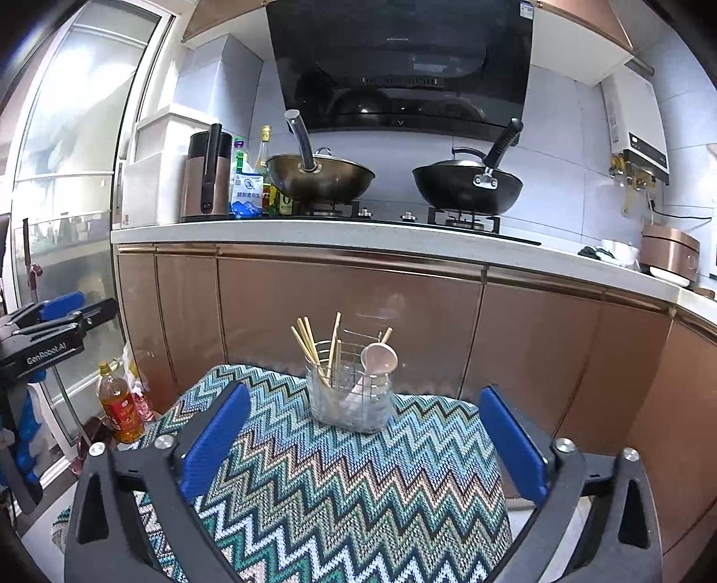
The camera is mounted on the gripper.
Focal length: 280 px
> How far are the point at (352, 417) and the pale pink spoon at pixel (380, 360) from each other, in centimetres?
11.9 cm
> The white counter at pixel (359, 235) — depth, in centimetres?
48.4 cm
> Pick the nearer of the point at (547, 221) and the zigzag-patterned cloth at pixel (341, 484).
the zigzag-patterned cloth at pixel (341, 484)
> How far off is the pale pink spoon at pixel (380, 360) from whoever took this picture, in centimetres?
40.0 cm
